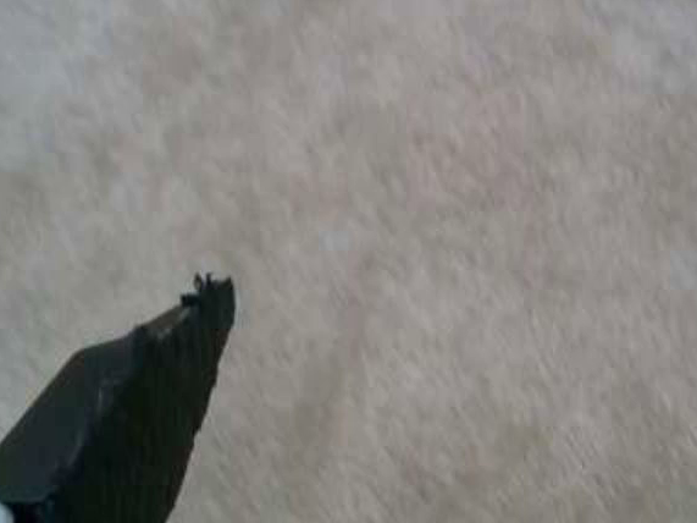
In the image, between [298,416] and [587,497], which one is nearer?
[587,497]

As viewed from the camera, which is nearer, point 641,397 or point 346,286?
point 641,397

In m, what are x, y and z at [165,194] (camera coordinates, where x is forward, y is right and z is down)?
(0.396, -0.112, -0.031)

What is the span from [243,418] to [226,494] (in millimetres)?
31

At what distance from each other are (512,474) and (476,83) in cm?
25.7

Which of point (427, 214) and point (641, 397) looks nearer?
point (641, 397)

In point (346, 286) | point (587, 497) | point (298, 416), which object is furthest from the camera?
point (346, 286)

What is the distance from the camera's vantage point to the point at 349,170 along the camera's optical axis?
0.407 m

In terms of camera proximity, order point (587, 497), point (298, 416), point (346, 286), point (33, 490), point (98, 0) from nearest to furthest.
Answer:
point (33, 490), point (587, 497), point (298, 416), point (346, 286), point (98, 0)

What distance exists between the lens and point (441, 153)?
41.4 centimetres

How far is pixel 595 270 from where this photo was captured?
0.349 m

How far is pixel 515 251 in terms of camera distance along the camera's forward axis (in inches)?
14.21

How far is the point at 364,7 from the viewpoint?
52.0 centimetres

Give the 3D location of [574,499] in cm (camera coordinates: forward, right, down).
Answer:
(27.0, 10.9, 8.6)

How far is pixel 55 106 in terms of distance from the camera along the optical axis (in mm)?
448

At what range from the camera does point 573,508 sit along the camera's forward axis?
26.8 cm

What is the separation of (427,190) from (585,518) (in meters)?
0.191

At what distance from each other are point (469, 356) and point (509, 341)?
2.5cm

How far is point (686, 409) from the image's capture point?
292 millimetres

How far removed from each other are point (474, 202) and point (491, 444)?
5.48 inches

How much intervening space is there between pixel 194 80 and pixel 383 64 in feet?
0.464

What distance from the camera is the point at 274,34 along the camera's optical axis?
499 millimetres

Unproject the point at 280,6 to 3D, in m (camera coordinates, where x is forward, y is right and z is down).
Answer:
(0.522, -0.054, -0.160)
